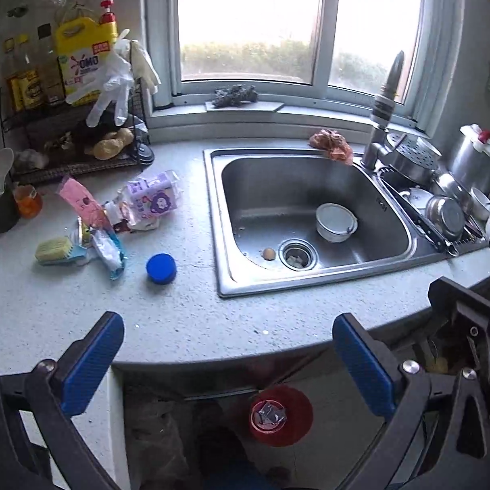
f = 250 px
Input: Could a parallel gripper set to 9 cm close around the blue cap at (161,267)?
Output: Yep
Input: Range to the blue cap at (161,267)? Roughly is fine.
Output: Roughly 33 cm
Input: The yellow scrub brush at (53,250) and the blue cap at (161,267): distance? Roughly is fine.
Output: Roughly 19 cm
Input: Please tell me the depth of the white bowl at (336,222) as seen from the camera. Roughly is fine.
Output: Roughly 62 cm
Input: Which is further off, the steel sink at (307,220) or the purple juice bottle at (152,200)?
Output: The steel sink
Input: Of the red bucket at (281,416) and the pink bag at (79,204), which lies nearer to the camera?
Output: The pink bag
